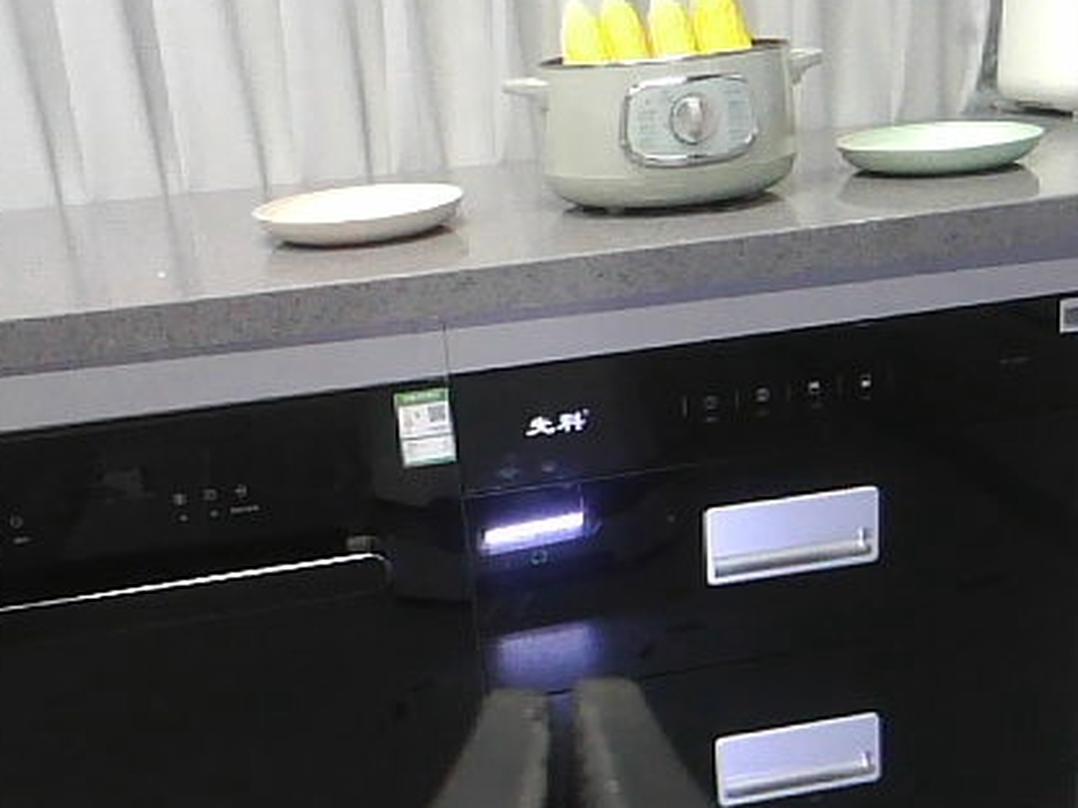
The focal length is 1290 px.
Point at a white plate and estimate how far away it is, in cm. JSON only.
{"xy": [395, 218], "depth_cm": 113.4}
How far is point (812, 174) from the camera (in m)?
1.314
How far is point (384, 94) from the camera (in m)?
1.586
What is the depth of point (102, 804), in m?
1.132
